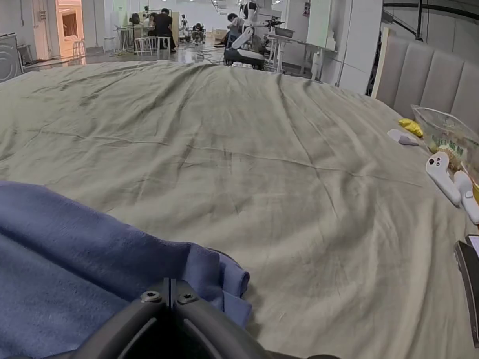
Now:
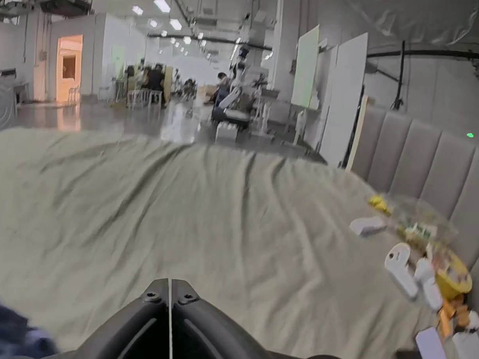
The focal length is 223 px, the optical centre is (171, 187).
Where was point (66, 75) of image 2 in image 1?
[67, 33]
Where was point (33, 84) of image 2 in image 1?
[35, 45]
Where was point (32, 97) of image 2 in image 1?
[35, 57]
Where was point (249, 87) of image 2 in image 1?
[261, 27]
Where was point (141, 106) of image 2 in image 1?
[149, 52]
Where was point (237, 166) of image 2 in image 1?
[267, 79]
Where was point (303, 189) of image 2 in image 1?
[335, 101]
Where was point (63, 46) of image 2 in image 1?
[61, 4]
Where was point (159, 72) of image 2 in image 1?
[166, 16]
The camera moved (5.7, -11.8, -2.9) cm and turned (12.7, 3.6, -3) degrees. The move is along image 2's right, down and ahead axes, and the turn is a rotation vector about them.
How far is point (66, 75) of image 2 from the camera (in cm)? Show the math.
Same point in image 1: (67, 33)
Lens distortion: too large to triangulate
Estimated depth ≈ 650.2 cm
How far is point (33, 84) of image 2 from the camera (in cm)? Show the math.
Same point in image 1: (35, 45)
Lens distortion: too large to triangulate
Estimated depth ≈ 589.2 cm
